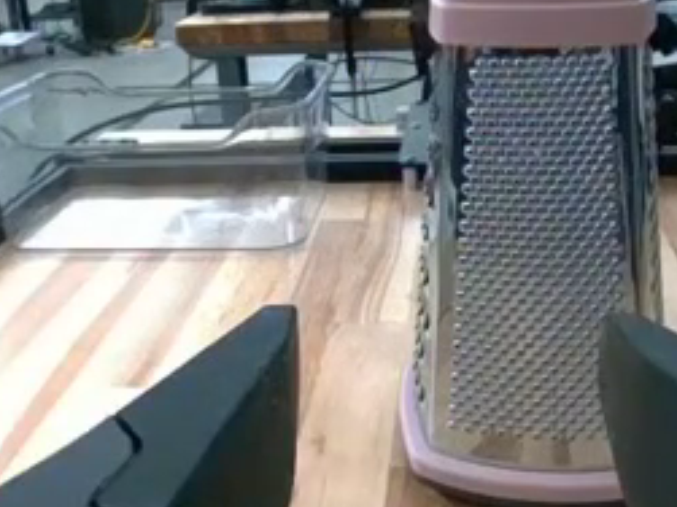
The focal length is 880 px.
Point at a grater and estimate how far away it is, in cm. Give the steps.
Position in the image: (532, 155)
Opposite edges: (430, 160), (657, 175)
Span in pixels = sqrt((657 - 430)^2 + (175 - 160)^2) = 227 px
Actual span: about 8.5 cm
Depth = focal length * actual span / span in pixels = 880 * 8.5 / 227 = 33.0 cm
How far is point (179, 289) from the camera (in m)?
0.582
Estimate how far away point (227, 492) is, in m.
0.073
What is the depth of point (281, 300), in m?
0.560
